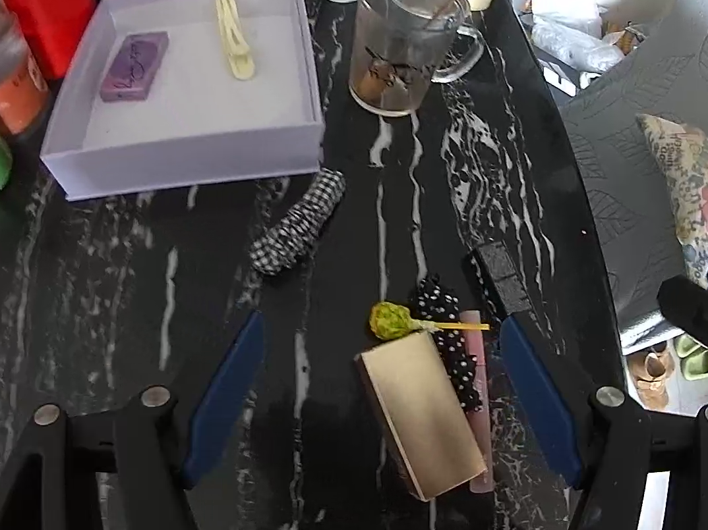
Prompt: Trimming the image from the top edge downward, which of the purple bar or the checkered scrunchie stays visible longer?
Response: the checkered scrunchie

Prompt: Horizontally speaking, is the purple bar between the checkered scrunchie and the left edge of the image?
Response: yes

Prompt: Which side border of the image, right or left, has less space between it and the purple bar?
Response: left

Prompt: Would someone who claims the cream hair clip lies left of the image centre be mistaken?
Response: no

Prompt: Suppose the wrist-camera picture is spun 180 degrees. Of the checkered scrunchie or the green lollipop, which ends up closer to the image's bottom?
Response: the checkered scrunchie

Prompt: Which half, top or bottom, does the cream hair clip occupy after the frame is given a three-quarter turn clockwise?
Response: bottom

